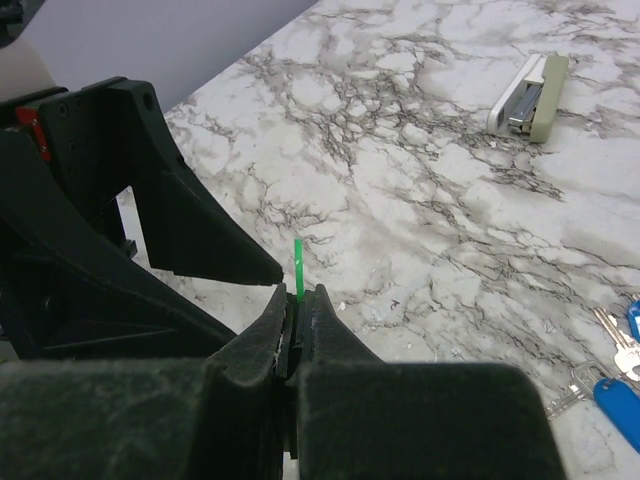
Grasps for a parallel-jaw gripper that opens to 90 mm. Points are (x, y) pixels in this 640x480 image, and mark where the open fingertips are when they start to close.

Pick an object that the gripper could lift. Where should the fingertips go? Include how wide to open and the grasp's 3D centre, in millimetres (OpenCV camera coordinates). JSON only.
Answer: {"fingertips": [[496, 89], [584, 100]], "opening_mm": 84, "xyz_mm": [221, -152, 400]}

